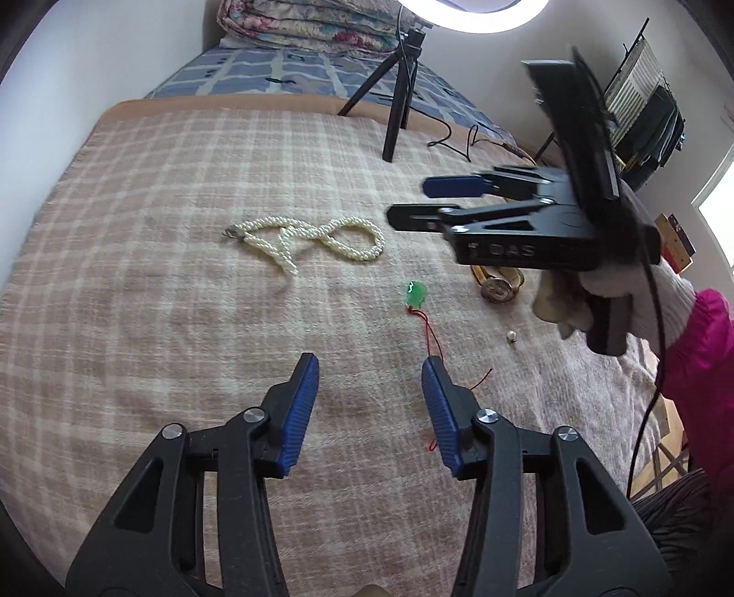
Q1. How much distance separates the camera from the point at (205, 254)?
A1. 7.9 inches.

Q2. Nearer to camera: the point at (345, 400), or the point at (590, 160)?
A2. The point at (590, 160).

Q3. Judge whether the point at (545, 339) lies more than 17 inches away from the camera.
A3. No.

